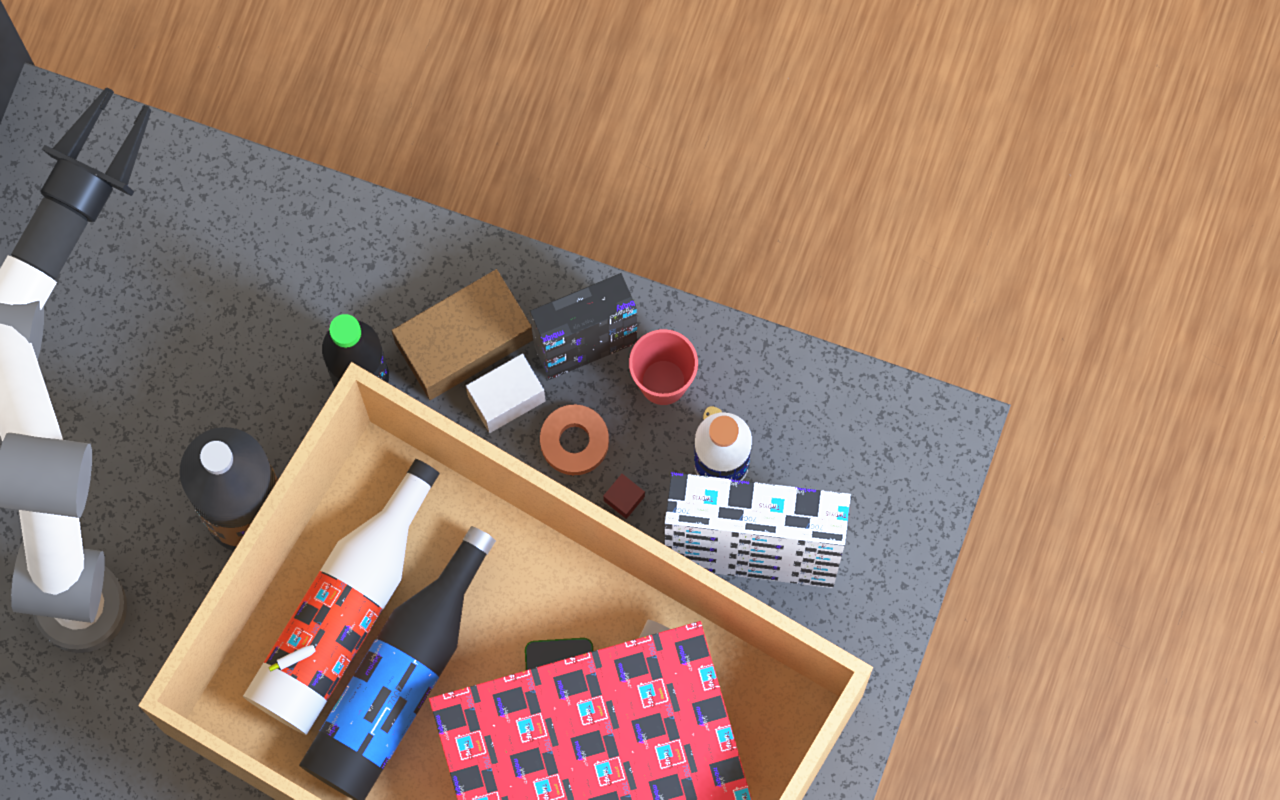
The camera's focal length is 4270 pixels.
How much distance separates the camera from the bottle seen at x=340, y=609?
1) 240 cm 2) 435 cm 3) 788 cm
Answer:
2)
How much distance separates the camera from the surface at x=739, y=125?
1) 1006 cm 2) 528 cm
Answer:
2)
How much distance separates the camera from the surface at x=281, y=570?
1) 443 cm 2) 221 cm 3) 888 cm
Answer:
1)
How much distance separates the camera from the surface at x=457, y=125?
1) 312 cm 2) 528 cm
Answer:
2)
